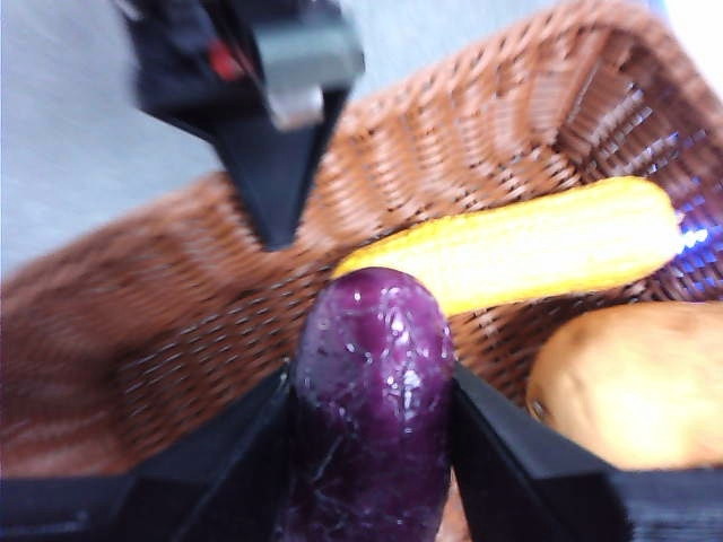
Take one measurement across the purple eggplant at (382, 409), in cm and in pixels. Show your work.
Physical span ≈ 3.2 cm
Edge pixels: (292, 401), (447, 415)
Apparent span = √((447 - 292)² + (415 - 401)²) = 156 px
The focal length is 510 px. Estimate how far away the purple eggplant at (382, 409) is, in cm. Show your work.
Depth = focal length · physical span / apparent span = 510 · 3.2 / 156 = 10.5 cm
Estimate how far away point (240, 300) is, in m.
0.25
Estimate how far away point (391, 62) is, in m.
0.35
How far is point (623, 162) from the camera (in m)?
0.24
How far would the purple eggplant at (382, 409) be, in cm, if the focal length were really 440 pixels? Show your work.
Depth = focal length · physical span / apparent span = 440 · 3.2 / 156 = 9.0 cm
